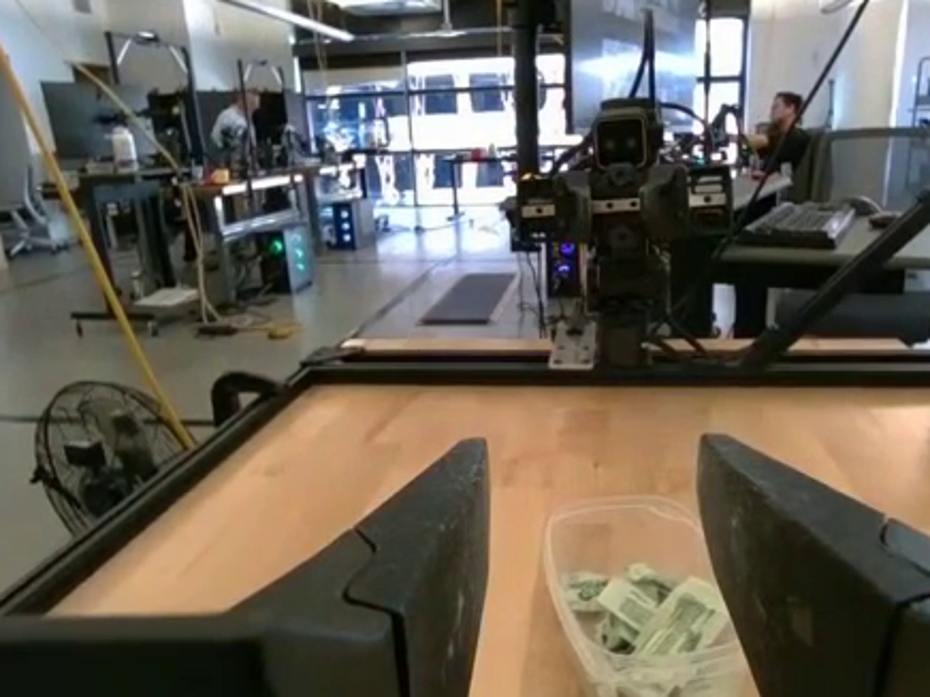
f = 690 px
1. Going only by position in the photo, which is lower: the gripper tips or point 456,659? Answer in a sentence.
Point 456,659 is lower in the photo.
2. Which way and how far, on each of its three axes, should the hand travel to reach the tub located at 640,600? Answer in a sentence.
Travel 0.053m to the right, 0.211m down and 0.212m forward.
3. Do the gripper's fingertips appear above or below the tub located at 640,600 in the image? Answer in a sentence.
In the image, the gripper's fingertips are above the tub located at 640,600.
